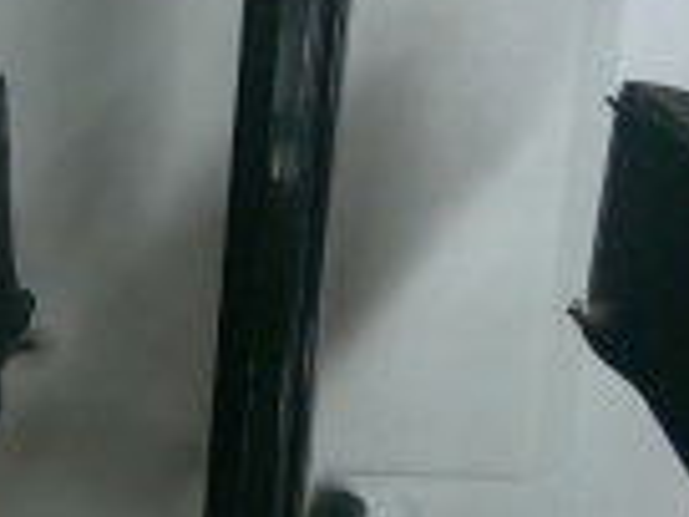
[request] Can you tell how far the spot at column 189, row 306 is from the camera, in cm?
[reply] 14.2 centimetres
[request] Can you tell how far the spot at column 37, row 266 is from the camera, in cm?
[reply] 13.2 centimetres
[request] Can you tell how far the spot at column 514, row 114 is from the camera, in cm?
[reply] 14.4 centimetres
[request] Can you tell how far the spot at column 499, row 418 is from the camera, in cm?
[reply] 15.3 centimetres
